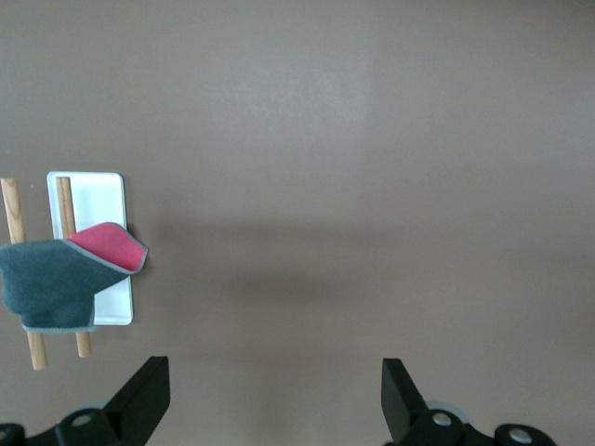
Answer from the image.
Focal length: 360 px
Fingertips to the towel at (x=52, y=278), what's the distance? That's about 0.381 m.
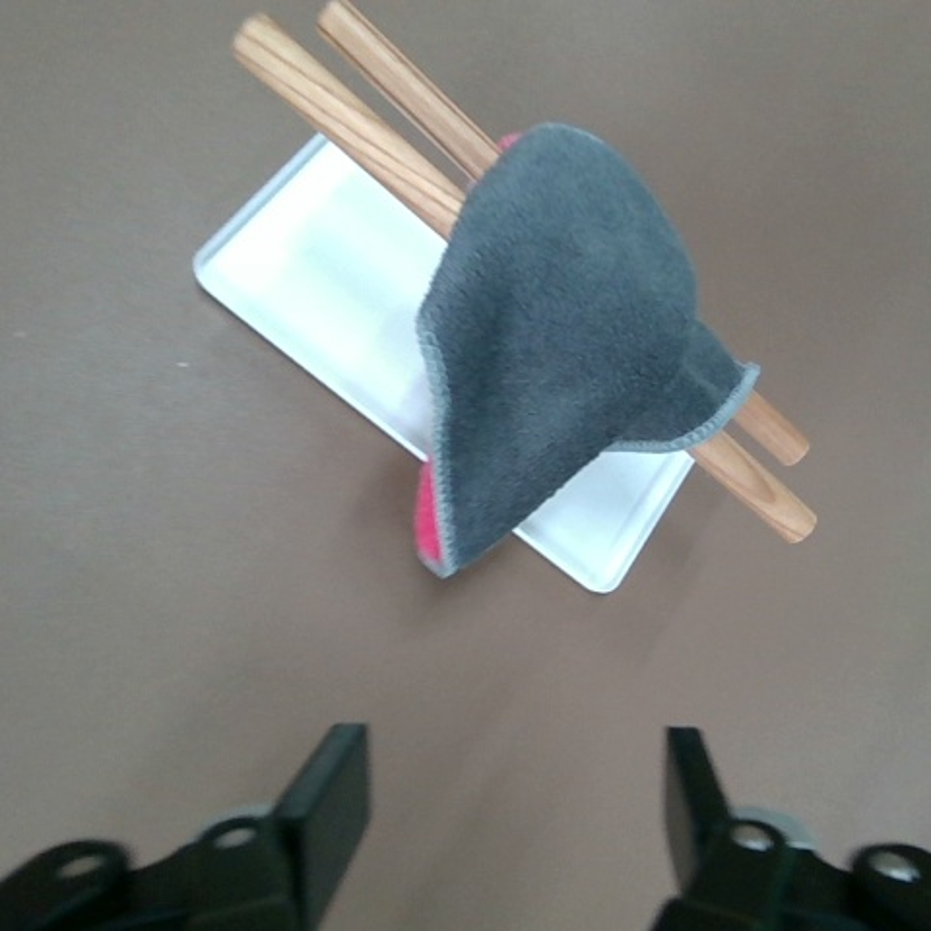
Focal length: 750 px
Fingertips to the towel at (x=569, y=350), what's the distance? That's about 0.123 m.
